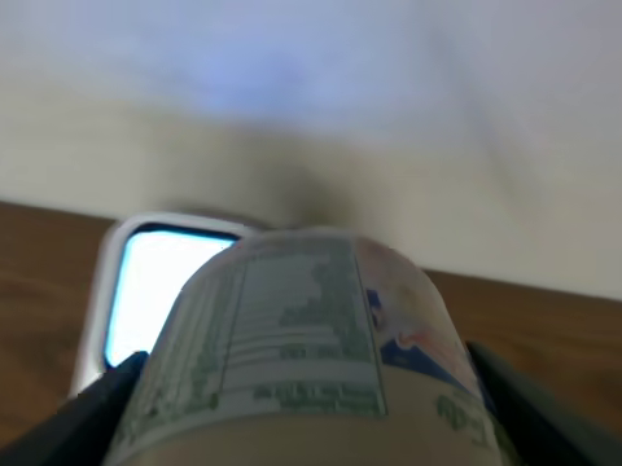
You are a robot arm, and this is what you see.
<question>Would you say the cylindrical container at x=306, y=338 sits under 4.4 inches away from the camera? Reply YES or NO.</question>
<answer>YES</answer>
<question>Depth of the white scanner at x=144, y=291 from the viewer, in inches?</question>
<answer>8.7</answer>
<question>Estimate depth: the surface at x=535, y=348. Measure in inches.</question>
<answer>14.1</answer>
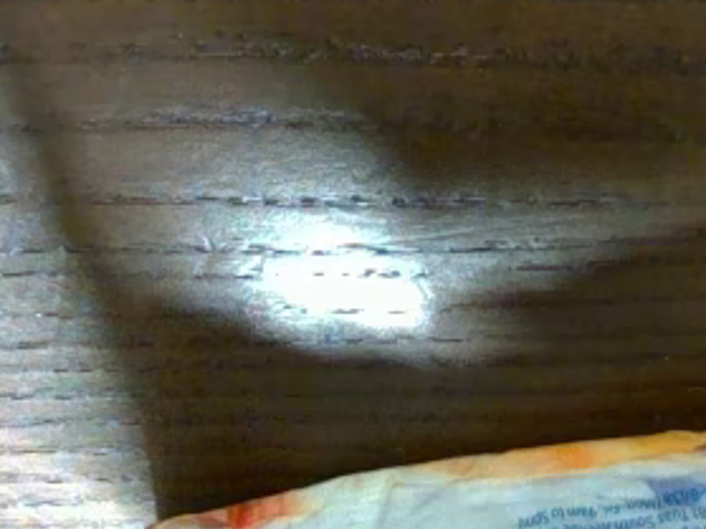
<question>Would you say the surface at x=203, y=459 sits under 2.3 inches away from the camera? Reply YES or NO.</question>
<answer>NO</answer>
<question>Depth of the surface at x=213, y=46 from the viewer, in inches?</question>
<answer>2.7</answer>
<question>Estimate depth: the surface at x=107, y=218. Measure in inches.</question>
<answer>3.0</answer>
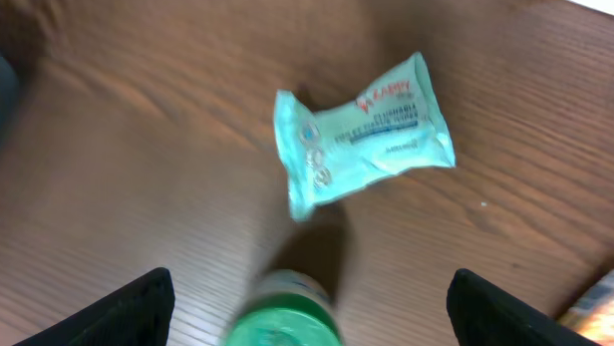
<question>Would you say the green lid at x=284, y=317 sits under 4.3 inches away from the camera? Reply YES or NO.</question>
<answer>NO</answer>
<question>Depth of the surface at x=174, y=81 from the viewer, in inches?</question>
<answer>9.7</answer>
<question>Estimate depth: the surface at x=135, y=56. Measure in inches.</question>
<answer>9.7</answer>
